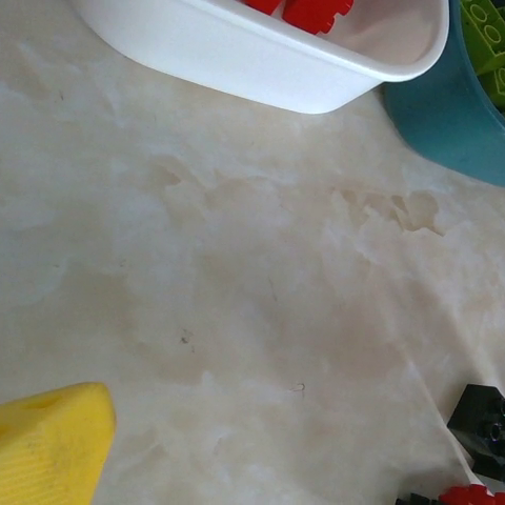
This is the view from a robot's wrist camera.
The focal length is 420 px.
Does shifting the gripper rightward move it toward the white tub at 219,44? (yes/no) No
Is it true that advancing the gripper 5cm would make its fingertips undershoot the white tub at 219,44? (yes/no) Yes
